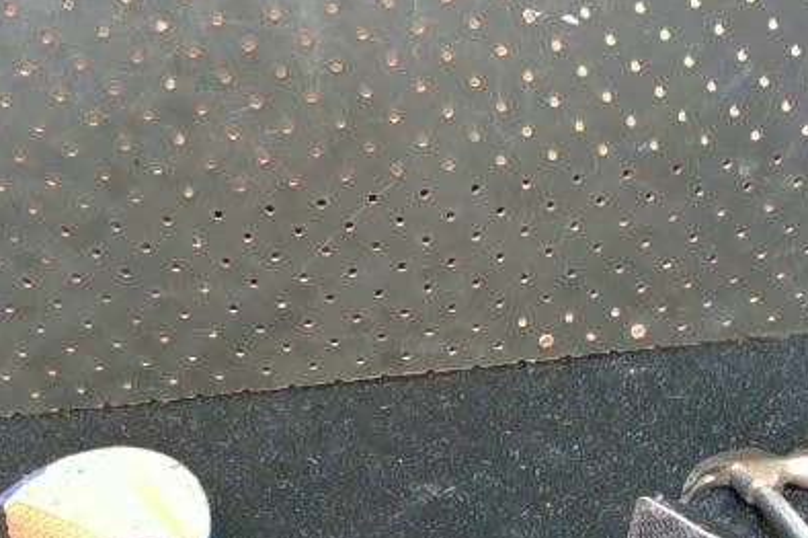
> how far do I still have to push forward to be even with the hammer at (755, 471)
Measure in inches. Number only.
5.5
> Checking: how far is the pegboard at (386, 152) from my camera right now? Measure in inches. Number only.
12.8
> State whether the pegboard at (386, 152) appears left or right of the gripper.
right
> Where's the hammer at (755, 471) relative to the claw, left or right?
right
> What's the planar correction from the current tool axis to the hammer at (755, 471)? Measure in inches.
right: 7.0 and down: 4.6
